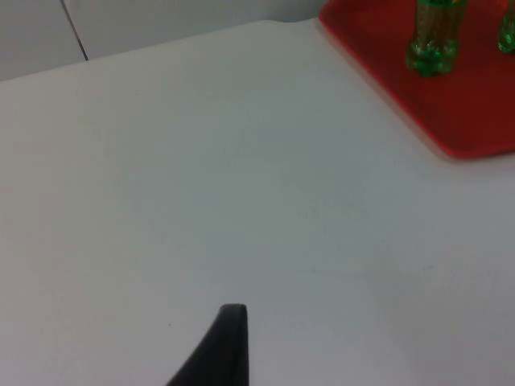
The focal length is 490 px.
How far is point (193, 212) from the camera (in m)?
0.520
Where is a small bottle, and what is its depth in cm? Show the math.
Pixel: (433, 47)
Opposite edges: (414, 32), (458, 40)
Size in pixels = √((458 − 414)² + (40 − 32)²) = 45 px
Real size ≈ 5.3 cm
Distance from the camera = focal length × real size ÷ size in pixels = 490 × 5.3 ÷ 45 = 57.7 cm
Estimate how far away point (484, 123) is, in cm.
56.0
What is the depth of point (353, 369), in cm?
39.7
